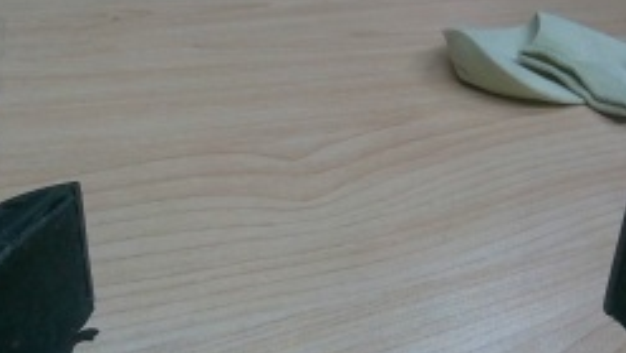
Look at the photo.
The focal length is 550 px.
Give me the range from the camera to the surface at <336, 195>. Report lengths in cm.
20.4 centimetres
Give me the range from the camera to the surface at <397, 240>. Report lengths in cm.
18.7 centimetres
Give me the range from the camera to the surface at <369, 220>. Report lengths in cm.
19.4 centimetres
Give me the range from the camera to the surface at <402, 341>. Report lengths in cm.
15.4 centimetres
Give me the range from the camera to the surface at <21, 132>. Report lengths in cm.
22.2 centimetres
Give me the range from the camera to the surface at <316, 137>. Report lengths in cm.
23.4 centimetres
